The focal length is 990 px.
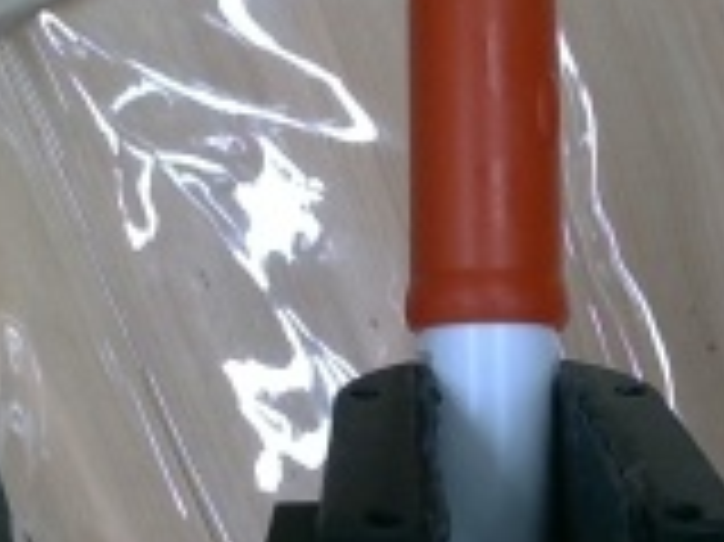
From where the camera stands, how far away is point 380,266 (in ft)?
0.69

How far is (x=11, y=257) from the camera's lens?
0.736 feet

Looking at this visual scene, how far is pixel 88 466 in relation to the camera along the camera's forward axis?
8.81 inches

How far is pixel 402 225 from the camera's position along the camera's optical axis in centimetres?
20.9

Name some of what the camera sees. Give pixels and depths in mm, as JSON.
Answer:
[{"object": "red marker", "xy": [489, 120], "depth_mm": 102}]

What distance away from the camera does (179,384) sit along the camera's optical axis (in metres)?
0.22

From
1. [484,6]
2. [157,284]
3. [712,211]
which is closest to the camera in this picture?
[484,6]

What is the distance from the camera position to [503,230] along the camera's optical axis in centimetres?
10.3

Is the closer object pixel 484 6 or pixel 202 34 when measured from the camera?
pixel 484 6

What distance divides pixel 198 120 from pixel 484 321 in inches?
5.01

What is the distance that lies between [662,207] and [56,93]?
5.12 inches

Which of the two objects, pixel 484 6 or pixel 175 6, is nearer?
pixel 484 6

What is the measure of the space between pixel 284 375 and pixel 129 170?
2.17 inches

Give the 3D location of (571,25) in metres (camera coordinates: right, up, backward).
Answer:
(0.042, 0.049, -0.202)

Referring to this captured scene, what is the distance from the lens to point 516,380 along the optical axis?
102mm

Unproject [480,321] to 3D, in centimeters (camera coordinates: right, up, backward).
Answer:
(1.2, -0.5, -10.3)

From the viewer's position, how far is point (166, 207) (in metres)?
0.22
